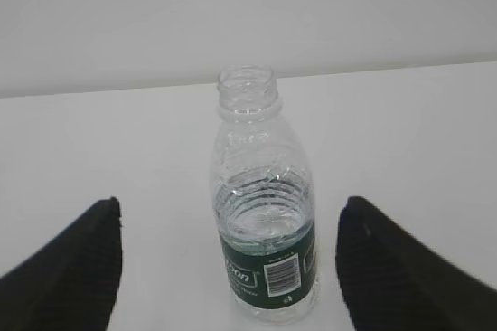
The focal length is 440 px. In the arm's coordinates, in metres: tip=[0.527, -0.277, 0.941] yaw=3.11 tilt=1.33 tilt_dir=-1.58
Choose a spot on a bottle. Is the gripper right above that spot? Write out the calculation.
Bottle: at (264, 231)
Spot straight below the gripper: below the image
Error right in the image ≈ 0.013 m
Error up in the image ≈ 0.070 m
Image right, in the arm's axes = (cos(yaw), sin(yaw)) = (cos(3.11), sin(3.11)) = (-1.000, 0.032)
Image up, in the arm's axes = (-sin(yaw), cos(yaw)) = (-0.032, -1.000)
Move = error right · image right + error up · image up = 0.013 · (-1.000, 0.032) + 0.070 · (-0.032, -1.000) = (-0.015, -0.070) m
Target = tip + move = (0.527, -0.277) + (-0.015, -0.070) = (0.512, -0.347) m
Distance to move = √((-0.015)² + (-0.070)²) = 0.072 m
Lined up (within 0.02 m)? 0.072 ≥ 0.02, so no
